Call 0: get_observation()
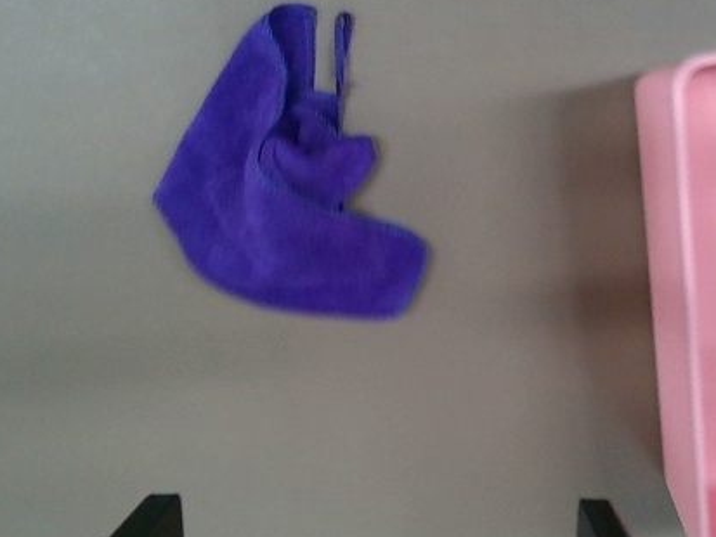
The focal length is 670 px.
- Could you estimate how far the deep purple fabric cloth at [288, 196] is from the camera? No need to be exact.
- 39 cm
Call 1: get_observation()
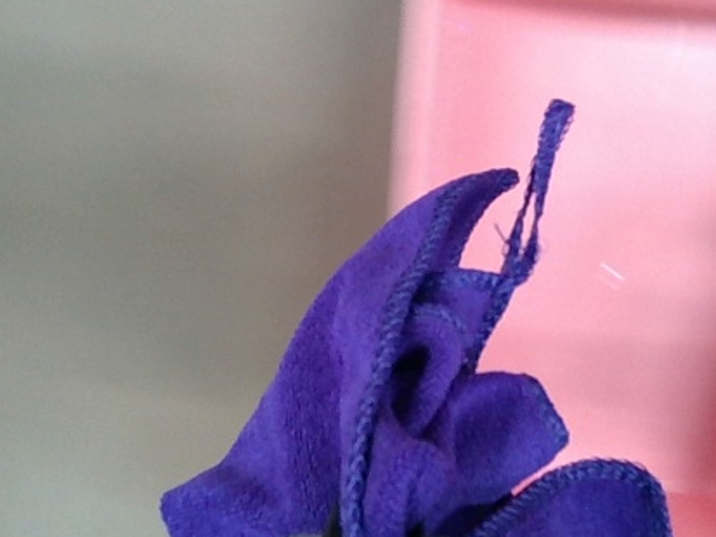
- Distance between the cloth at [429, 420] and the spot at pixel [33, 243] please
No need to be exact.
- 36 cm
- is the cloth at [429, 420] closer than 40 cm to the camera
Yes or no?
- yes
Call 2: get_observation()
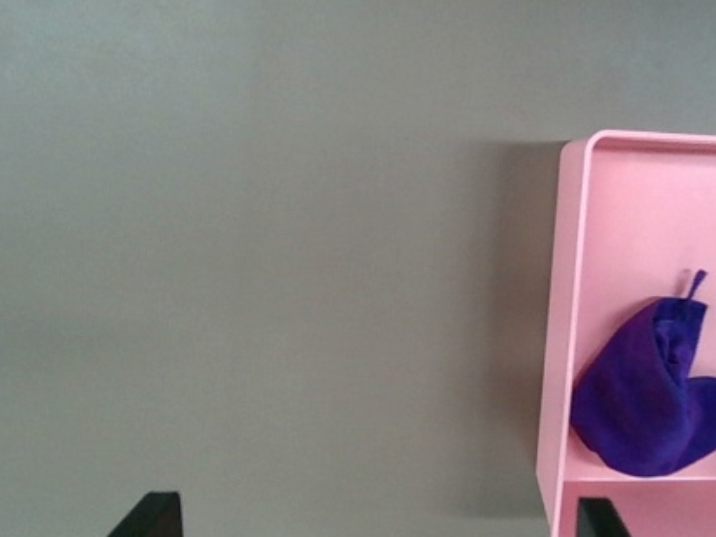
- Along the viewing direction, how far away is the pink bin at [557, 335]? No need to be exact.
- 52 cm
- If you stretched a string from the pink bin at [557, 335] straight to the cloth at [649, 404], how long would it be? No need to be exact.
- 9 cm
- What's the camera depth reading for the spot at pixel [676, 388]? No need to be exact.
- 49 cm
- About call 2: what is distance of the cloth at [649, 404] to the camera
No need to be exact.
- 51 cm
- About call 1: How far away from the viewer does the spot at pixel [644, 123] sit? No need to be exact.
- 36 cm
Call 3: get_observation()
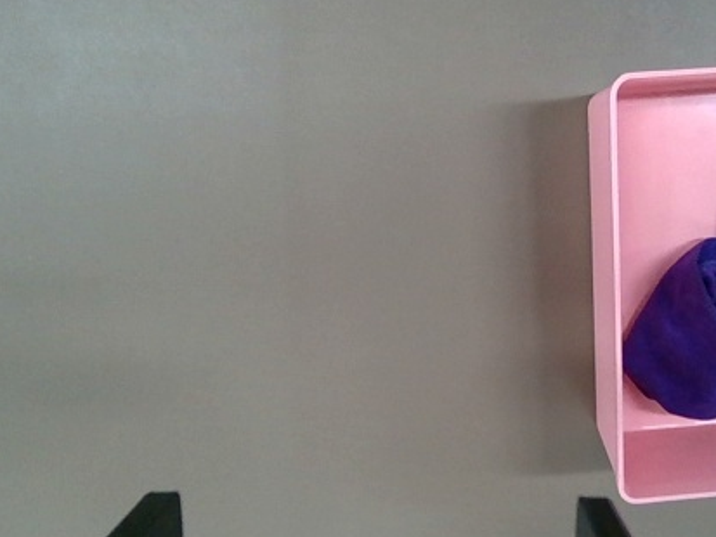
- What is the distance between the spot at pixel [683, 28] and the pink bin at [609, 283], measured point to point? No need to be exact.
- 22 cm
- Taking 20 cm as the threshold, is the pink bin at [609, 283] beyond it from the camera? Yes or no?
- yes
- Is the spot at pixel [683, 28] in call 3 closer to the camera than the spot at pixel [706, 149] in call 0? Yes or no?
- no
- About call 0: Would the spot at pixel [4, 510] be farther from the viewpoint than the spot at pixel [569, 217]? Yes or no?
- yes
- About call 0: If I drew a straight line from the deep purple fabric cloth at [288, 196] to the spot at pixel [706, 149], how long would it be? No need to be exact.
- 26 cm
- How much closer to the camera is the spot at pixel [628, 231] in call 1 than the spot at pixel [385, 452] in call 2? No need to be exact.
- 21 cm
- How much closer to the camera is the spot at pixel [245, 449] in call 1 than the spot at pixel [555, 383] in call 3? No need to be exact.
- 42 cm
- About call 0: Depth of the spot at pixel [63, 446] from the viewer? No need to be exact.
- 51 cm
